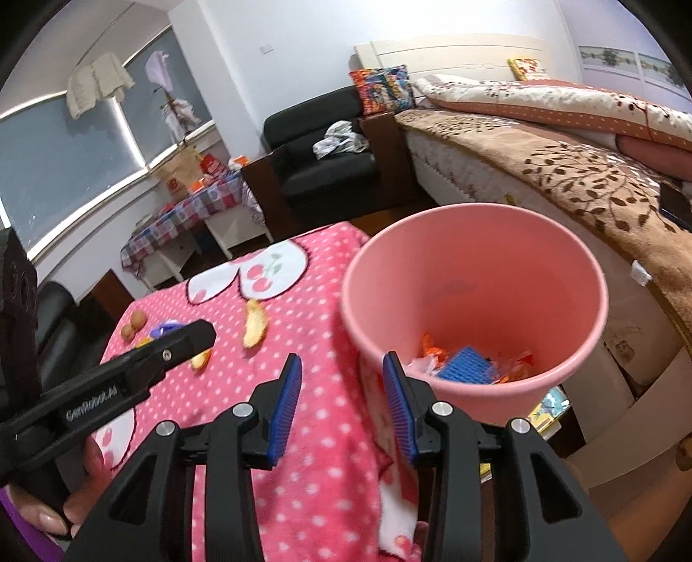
Answer this for the image: pixel [552, 295] closer to the camera than pixel [463, 106]? True or false?
Answer: True.
As seen in the photo, which lies farther from the camera: pixel [266, 123] or pixel [557, 285]?
Answer: Pixel [266, 123].
Check whether the distance from the camera to pixel [291, 252] exceeds 8 inches. True or false?
Answer: True.
I'm checking: pixel [158, 189] further than 200 inches from the camera? True or false?
Answer: False.
